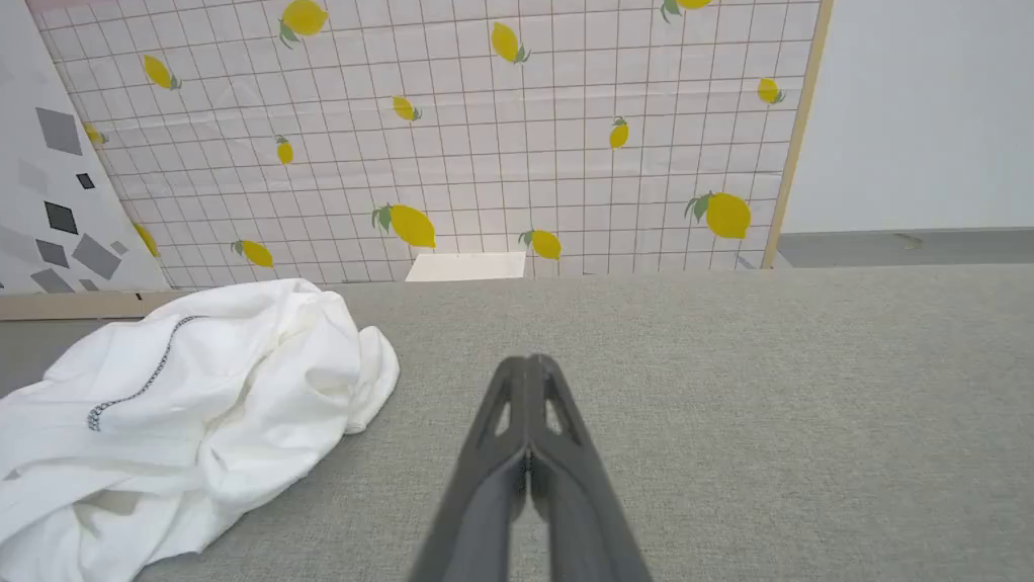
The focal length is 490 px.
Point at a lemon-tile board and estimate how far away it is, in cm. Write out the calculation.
Pixel: (341, 130)
Edges: (93, 139), (789, 139)
Size in the image = 789 - 93 = 696 px
Real size ≈ 123.3 cm
Depth = focal length × real size / size in the image = 490 × 123.3 / 696 = 86.8 cm
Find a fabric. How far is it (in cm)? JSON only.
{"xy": [871, 426], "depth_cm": 27.0}
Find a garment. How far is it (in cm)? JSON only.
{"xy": [188, 411], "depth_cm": 22.8}
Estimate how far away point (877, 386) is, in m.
0.29
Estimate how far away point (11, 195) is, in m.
0.95
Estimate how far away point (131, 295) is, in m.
1.09
